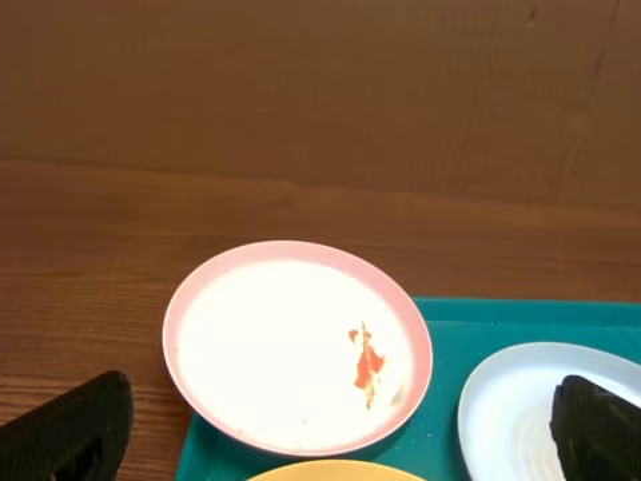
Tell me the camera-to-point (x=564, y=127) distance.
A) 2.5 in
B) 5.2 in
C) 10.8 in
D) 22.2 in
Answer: D)
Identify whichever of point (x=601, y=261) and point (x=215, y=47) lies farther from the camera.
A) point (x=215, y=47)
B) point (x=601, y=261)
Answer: A)
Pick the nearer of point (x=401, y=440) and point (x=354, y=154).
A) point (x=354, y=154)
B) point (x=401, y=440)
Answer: B)
